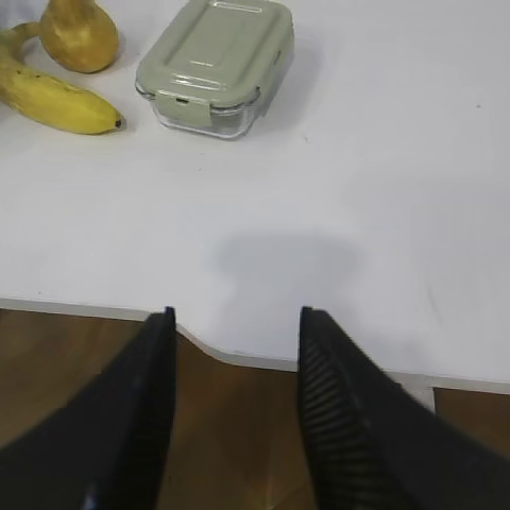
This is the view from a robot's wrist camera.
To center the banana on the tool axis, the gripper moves 156 mm to the left and 2 mm up.
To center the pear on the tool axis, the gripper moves 131 mm to the left and 44 mm up.
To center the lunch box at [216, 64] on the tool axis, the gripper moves 8 mm to the left and 25 mm up.
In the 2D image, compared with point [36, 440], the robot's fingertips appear higher.
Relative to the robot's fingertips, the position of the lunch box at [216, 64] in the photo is higher.
